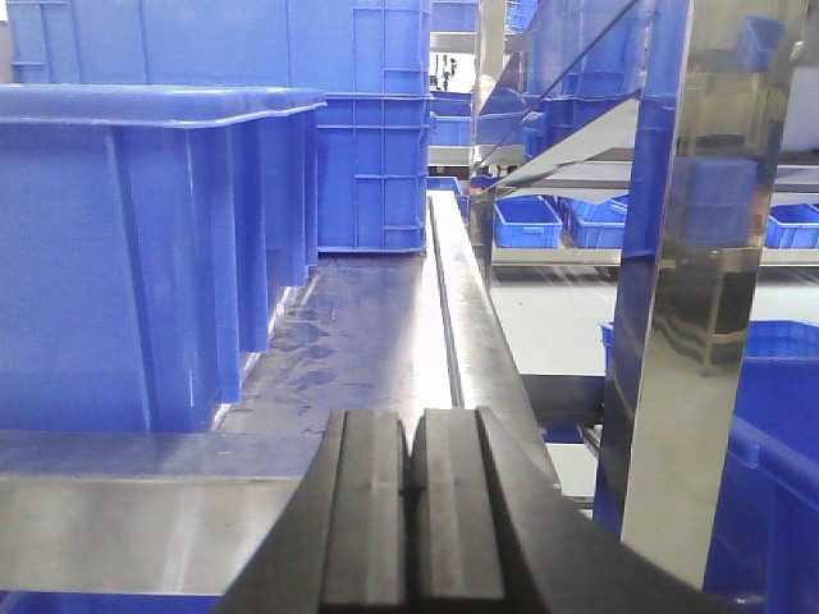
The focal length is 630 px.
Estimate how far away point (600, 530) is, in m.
0.078
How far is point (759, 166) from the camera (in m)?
0.242
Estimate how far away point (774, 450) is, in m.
0.382
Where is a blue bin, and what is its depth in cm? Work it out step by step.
Position in the image: (137, 198)
Endpoints: (160, 87), (160, 430)
Size in pixels = 430 - 87 = 343 px
True size ≈ 15.8 cm
Distance from the camera = focal length × true size / size in pixels = 630 × 15.8 / 343 = 29.0 cm
